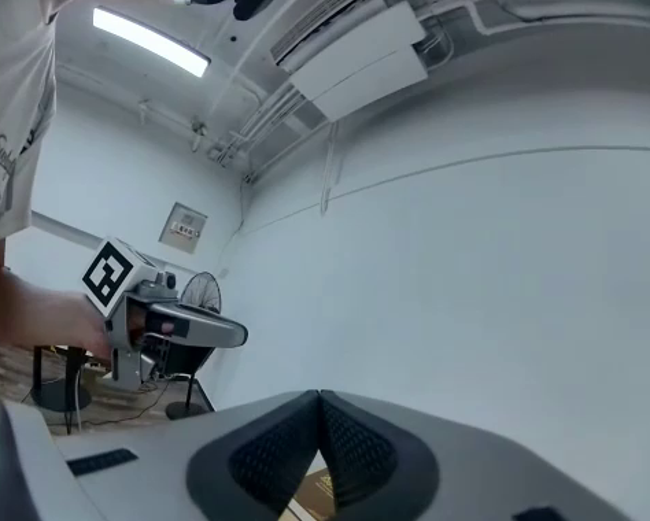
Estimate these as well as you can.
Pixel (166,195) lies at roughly 2.172 m from the camera.
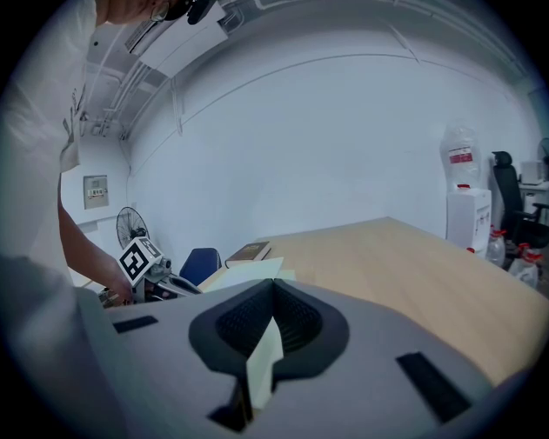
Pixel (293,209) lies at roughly 0.956 m from the camera.
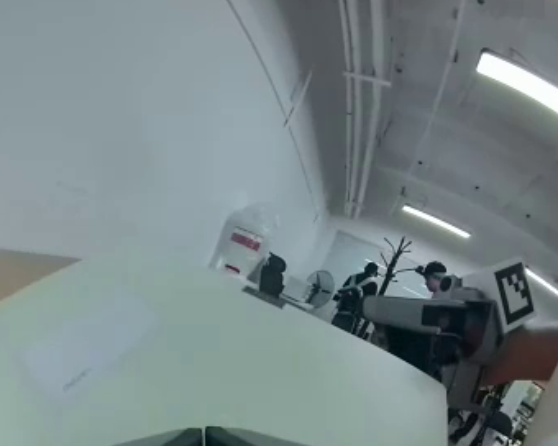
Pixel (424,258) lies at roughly 5.154 m from the camera.
